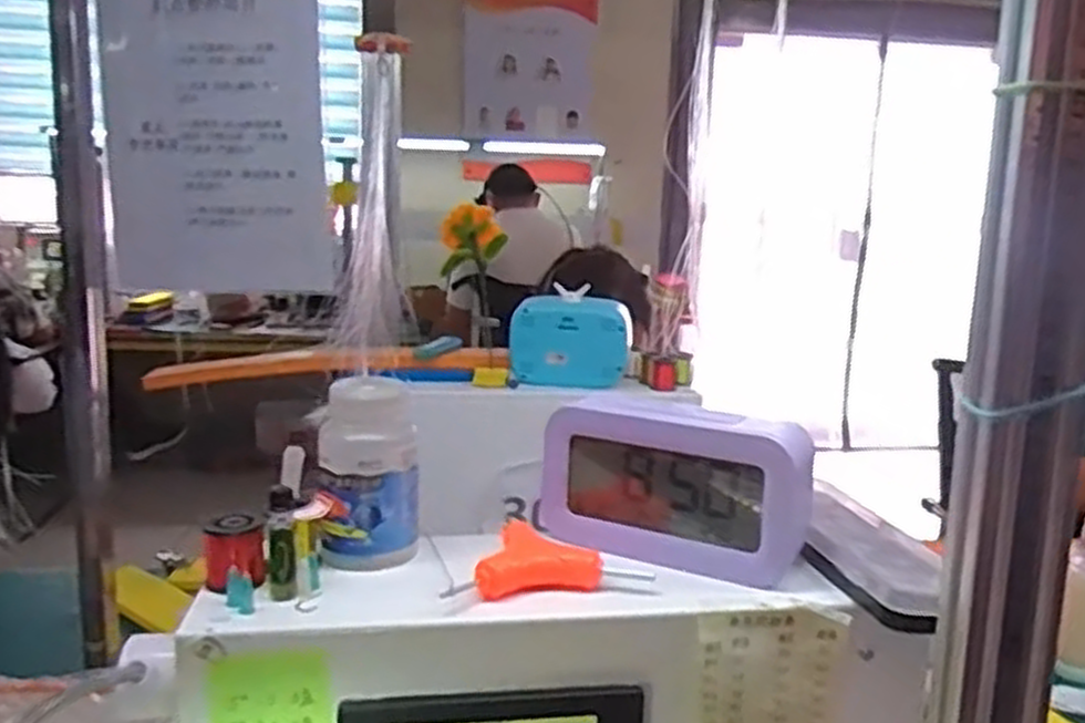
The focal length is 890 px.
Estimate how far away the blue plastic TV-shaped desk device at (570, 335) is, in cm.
89.2
